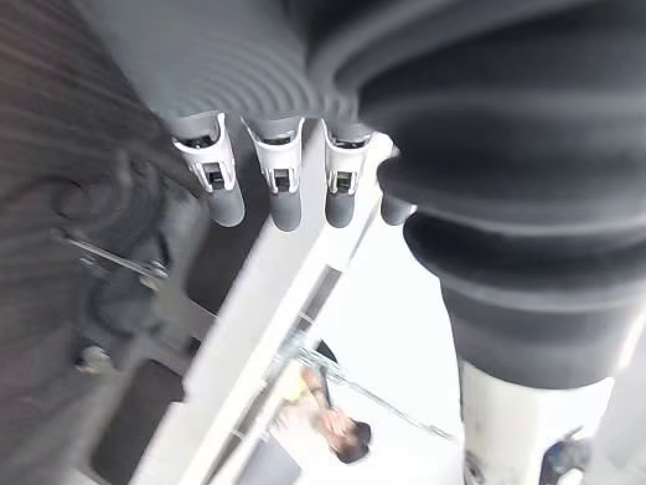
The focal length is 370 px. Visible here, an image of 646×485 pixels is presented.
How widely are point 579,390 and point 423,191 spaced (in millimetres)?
99

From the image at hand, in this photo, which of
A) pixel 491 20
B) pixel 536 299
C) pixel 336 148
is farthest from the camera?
pixel 336 148

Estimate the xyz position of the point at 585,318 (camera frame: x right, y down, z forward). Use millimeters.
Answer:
(63, 18, 84)

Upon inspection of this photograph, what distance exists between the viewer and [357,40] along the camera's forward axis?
0.064 m

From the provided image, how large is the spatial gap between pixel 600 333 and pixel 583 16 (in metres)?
0.080

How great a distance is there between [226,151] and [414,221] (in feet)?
0.318

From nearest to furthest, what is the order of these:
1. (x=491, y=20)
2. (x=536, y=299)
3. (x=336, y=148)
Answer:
(x=491, y=20) < (x=536, y=299) < (x=336, y=148)

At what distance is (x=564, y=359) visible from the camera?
106 millimetres

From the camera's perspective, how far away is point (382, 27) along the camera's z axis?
0.192ft

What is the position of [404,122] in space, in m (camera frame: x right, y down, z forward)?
(0.015, -0.022, 0.069)

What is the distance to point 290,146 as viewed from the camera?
17.0 cm

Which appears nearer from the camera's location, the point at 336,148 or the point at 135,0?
the point at 135,0

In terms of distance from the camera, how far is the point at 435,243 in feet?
0.280

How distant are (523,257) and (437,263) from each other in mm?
19

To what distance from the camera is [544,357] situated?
10.6 cm

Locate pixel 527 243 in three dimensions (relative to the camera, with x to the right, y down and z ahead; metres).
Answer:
(0.040, 0.000, 0.070)

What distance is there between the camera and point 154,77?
90 millimetres

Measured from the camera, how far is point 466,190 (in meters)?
0.065

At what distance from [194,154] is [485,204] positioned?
0.122 m

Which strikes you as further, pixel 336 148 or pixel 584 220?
pixel 336 148

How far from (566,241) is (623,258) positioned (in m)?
0.013

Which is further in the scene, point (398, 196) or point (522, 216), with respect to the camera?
point (398, 196)

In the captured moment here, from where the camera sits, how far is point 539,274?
0.234 feet
